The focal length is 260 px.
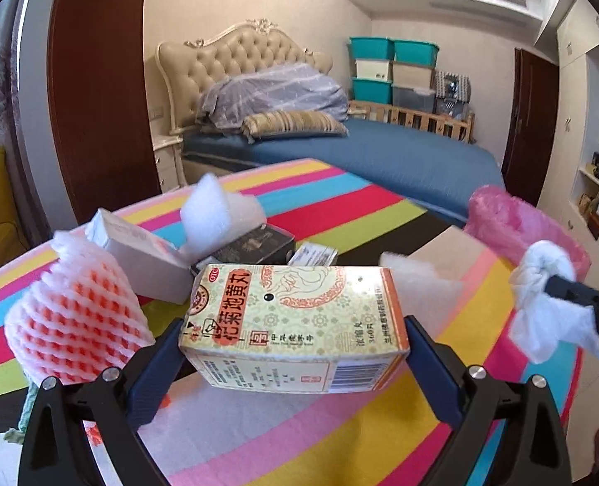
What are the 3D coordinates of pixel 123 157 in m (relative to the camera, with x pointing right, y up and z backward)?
(-0.458, 0.227, -0.532)

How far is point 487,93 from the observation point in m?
2.462

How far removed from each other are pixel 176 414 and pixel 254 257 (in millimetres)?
128

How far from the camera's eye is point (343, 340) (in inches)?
3.86

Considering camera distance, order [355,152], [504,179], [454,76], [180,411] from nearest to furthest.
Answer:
[180,411]
[355,152]
[454,76]
[504,179]

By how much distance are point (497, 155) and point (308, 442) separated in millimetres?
4236

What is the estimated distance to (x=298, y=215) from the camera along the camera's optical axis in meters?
0.331

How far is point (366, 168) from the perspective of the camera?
3.024 feet

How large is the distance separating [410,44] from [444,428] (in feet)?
11.640

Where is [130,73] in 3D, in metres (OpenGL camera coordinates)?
(-0.428, 0.439, -0.441)

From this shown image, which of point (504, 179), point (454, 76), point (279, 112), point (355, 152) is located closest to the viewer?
point (355, 152)

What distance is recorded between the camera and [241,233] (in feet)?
0.721

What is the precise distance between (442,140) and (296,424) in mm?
2043

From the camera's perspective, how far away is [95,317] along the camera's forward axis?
0.095m

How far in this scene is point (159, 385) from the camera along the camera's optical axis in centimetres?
7.5

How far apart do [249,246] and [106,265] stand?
0.376ft

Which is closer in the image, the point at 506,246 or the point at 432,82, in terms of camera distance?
the point at 506,246

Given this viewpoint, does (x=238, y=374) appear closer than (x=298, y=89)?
Yes

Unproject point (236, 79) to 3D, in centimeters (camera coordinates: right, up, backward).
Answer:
(-39.9, 106.1, -138.8)

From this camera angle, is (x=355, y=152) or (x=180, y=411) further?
(x=355, y=152)

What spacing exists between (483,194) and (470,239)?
5.62 inches

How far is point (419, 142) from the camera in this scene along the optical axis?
1412 millimetres

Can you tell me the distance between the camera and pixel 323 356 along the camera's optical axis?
93mm
